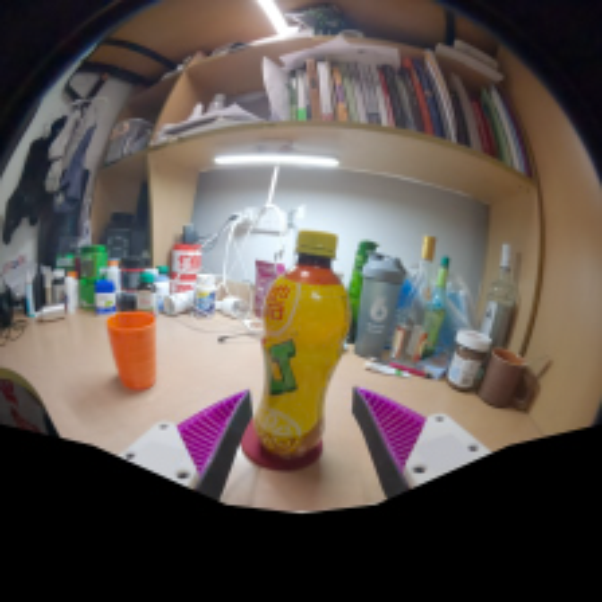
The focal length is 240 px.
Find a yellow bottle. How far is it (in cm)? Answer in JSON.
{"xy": [299, 350], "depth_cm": 15.1}
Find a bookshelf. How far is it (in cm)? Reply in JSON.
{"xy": [377, 108], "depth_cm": 35.2}
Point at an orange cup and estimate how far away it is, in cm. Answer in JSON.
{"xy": [133, 350], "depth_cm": 22.6}
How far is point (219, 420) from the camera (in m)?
0.11
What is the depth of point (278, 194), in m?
0.74
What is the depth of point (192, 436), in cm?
8.5
